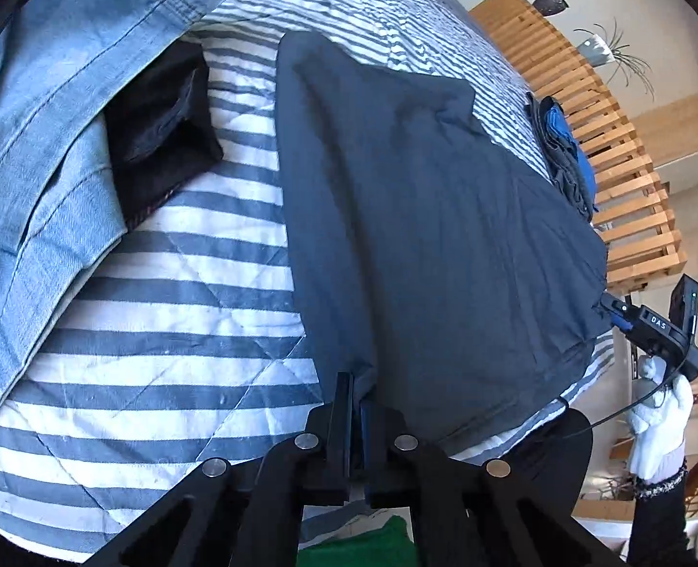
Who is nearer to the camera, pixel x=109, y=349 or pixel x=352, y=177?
pixel x=109, y=349
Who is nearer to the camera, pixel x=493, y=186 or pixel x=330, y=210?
pixel x=330, y=210
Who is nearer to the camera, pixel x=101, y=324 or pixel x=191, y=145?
pixel x=101, y=324
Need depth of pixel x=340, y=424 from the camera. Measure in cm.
8.4 centimeters
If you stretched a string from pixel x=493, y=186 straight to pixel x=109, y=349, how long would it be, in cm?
31.6 centimeters
